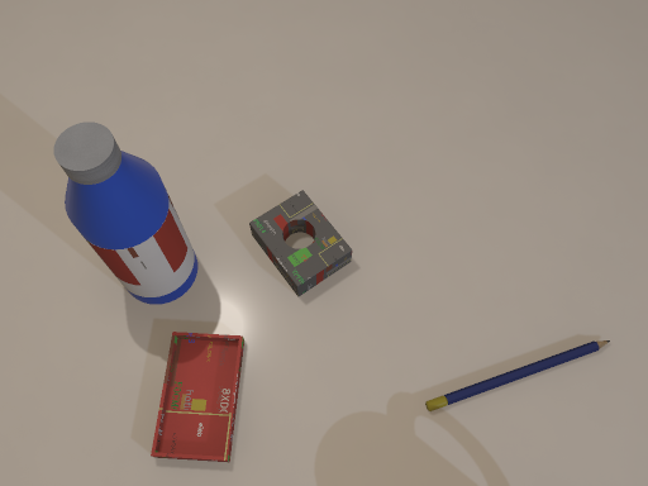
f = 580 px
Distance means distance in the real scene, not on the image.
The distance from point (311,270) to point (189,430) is 13.6 cm.
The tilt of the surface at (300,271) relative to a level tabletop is 0 deg.
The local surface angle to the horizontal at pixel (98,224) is 64 deg.
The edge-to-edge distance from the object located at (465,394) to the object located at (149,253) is 18.7 cm.
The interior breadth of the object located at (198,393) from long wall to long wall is 4.4 cm.
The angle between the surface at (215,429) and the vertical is 90 deg.
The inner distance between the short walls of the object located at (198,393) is 7.7 cm.
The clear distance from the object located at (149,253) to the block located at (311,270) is 4.5 cm.
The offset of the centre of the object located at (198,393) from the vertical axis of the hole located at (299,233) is 13.1 cm.
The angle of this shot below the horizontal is 64 deg.
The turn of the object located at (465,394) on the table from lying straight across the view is 19 deg.
